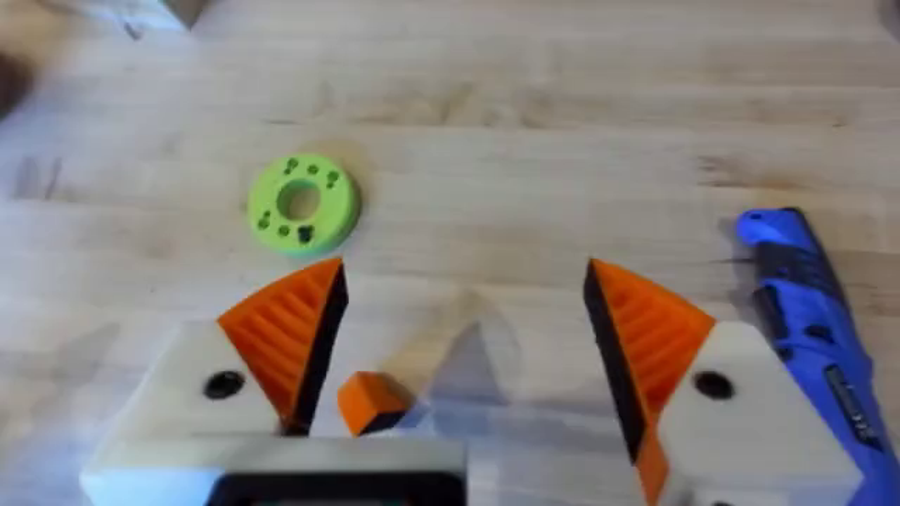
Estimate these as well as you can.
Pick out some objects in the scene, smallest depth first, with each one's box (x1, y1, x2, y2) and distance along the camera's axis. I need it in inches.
blue utility knife: [737, 208, 900, 506], 13.1 in
orange cube: [338, 371, 411, 437], 13.3 in
green round disc: [248, 153, 360, 257], 16.6 in

